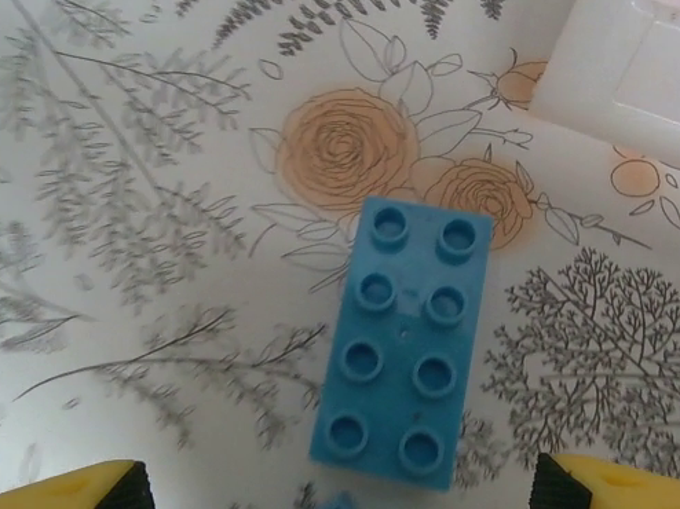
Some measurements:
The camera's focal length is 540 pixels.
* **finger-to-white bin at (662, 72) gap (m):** 0.104
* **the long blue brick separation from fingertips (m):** 0.038
